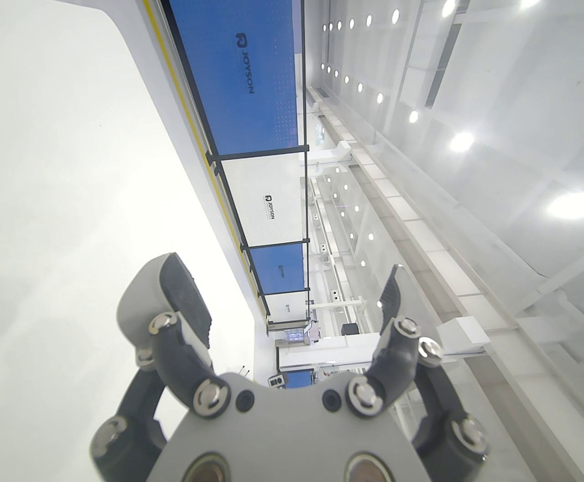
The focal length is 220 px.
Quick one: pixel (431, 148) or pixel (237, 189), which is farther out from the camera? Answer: pixel (431, 148)
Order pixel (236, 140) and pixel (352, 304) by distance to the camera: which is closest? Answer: pixel (236, 140)
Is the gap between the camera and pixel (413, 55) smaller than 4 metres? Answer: no
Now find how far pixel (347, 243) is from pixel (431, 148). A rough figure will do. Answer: 3.7 metres
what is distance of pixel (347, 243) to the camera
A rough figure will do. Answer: 7.7 metres
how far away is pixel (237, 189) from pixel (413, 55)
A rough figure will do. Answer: 6.3 metres
